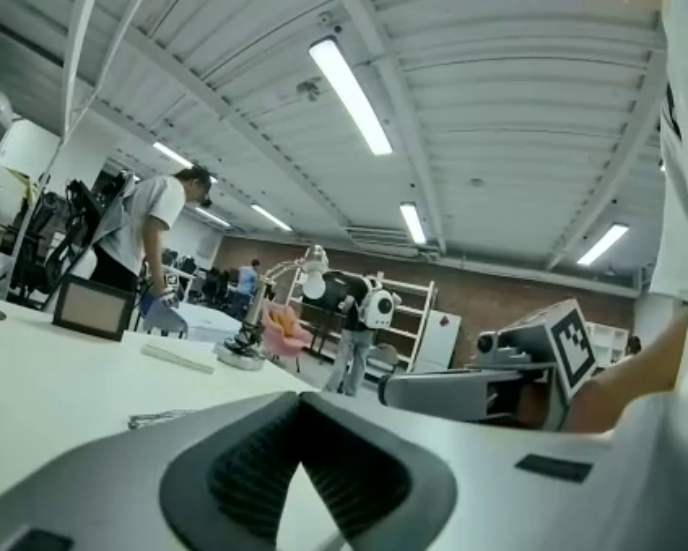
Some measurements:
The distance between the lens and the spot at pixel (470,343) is 427.1 centimeters.
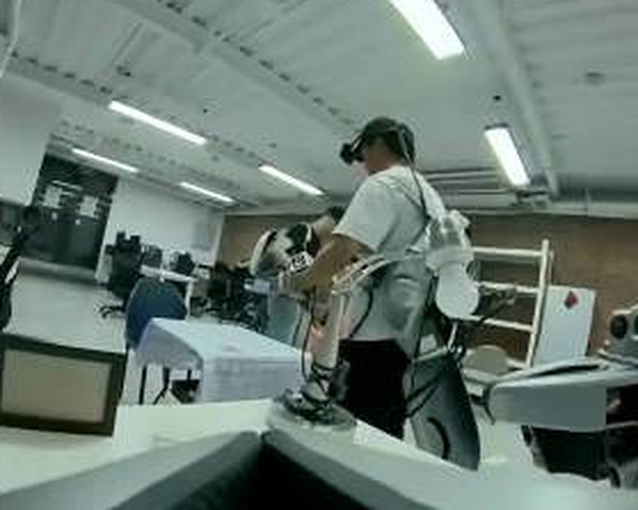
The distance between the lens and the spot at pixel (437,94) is 297.5 centimeters.
